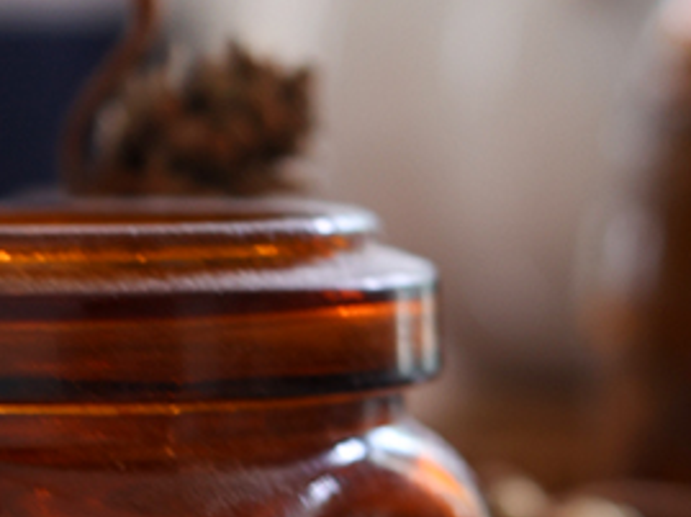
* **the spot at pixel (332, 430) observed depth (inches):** 17.1
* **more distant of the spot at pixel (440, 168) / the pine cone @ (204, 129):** spot at pixel (440, 168)
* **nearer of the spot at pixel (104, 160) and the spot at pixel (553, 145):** spot at pixel (104, 160)
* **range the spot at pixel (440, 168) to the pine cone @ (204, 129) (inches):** 8.5
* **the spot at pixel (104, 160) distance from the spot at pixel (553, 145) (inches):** 8.4
